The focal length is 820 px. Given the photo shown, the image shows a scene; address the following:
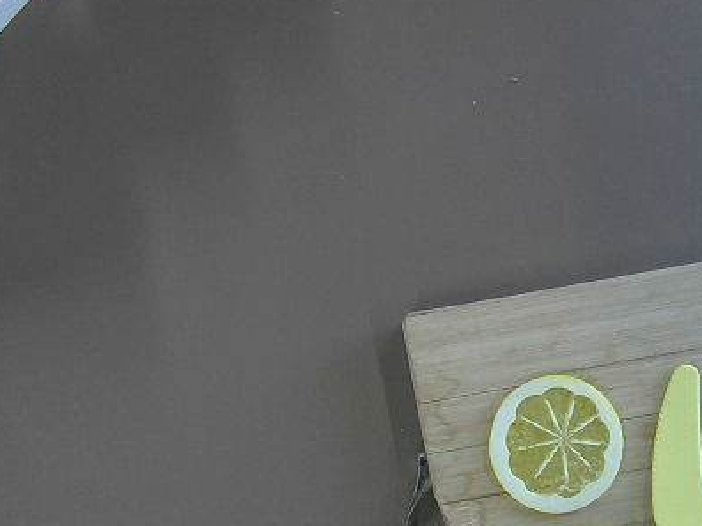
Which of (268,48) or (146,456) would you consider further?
(268,48)

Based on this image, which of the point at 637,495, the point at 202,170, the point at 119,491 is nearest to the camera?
the point at 637,495

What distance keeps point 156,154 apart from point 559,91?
193 mm

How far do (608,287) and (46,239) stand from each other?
0.258 m

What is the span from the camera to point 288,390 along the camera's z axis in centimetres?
37.4

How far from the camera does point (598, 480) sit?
34.3 centimetres

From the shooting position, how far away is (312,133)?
0.398 metres

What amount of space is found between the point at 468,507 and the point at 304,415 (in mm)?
85

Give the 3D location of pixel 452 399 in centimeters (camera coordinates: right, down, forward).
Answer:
(4.5, 6.0, 35.7)

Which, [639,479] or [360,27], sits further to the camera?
[360,27]

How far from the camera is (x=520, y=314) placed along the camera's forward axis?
1.192ft

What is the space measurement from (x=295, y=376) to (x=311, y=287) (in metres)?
0.042

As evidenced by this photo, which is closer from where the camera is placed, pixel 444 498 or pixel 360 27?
pixel 444 498

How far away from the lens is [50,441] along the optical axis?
374 mm

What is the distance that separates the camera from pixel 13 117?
405 mm

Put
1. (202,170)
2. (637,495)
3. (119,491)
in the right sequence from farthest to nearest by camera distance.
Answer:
(202,170) > (119,491) > (637,495)

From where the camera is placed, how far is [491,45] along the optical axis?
15.88 inches

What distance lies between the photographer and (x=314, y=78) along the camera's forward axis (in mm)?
403

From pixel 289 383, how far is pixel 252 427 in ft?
0.085

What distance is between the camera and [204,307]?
38.4 cm

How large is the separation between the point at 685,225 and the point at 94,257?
275mm

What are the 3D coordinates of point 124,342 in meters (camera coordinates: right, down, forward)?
(-0.103, 0.037, 0.382)

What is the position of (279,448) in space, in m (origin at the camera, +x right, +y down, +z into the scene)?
(-0.032, 0.084, 0.369)
